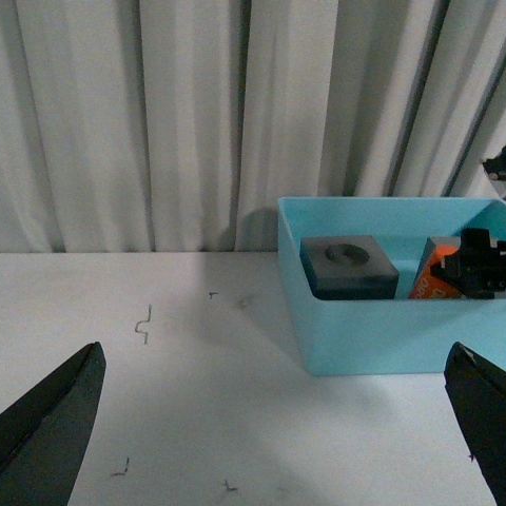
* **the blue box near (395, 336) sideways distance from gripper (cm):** 15.3 right
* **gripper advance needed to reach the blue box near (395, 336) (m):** 0.235
